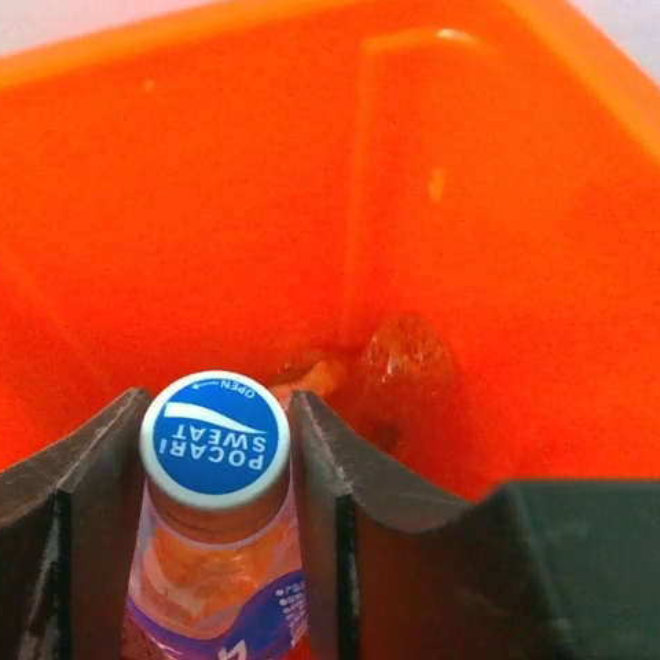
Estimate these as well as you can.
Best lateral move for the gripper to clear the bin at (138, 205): right.
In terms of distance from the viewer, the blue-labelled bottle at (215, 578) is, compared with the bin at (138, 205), closer.
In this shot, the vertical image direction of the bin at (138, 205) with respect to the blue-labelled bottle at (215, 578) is up.
